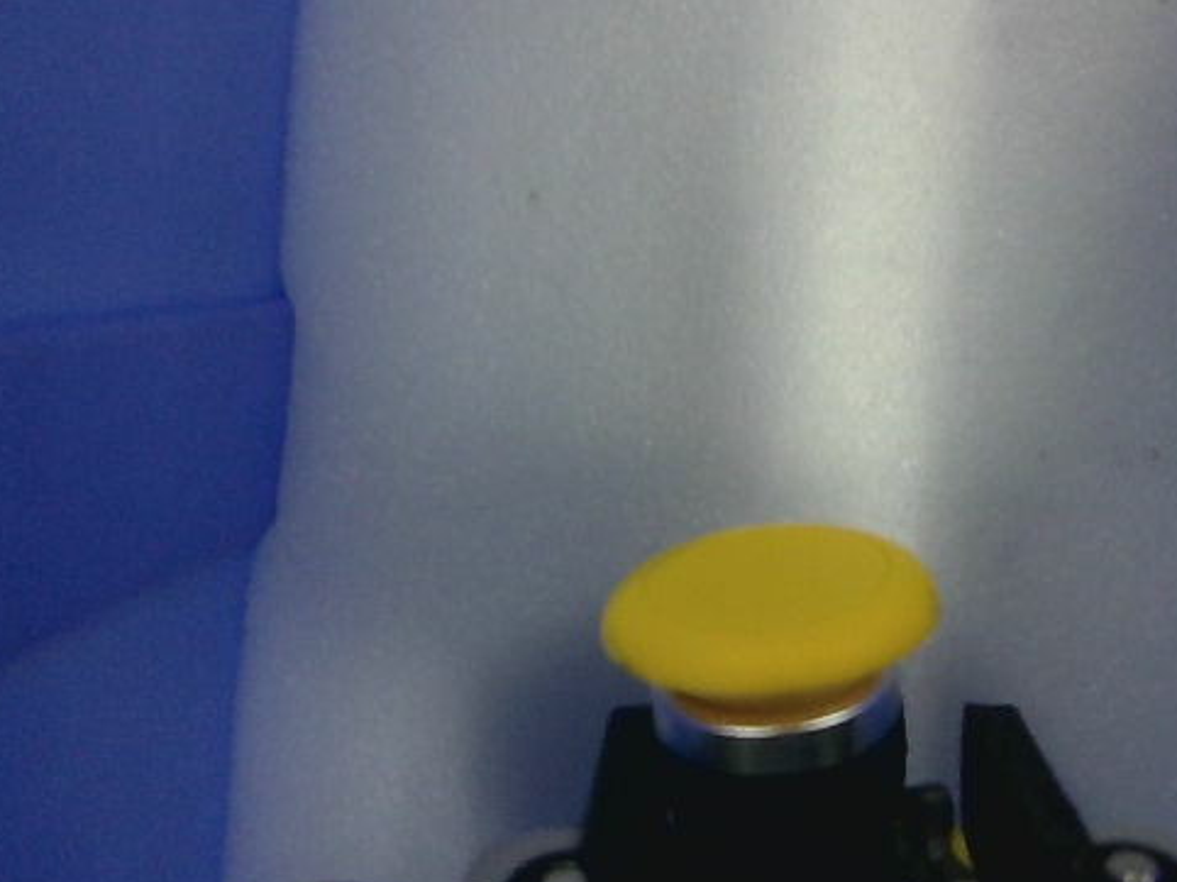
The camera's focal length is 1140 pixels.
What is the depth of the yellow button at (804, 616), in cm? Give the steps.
Actual size ≈ 4.1 cm
Edges: (606, 616), (938, 616)
Apparent size = 938 - 606 = 332 px
Distance = focal length · actual size / apparent size = 1140 · 4.1 / 332 = 14.1 cm
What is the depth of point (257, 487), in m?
0.154
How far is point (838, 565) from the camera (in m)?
0.147
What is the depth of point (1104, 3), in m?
0.160
